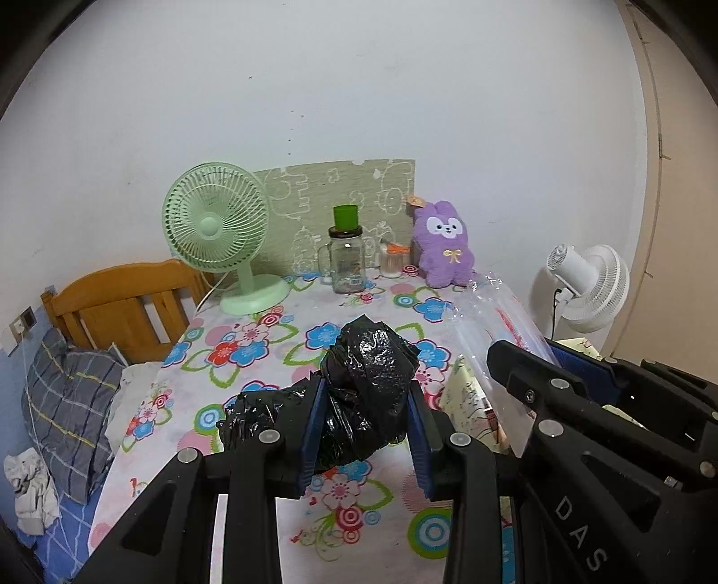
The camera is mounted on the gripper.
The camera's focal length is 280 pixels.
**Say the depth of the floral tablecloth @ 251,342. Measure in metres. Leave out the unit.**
0.476

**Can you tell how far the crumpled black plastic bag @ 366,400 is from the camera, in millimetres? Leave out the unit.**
108

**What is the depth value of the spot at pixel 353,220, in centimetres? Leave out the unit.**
54.5

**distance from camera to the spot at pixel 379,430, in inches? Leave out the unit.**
4.2

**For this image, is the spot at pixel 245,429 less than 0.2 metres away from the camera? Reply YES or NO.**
YES

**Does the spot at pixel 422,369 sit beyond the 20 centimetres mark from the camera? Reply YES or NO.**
YES

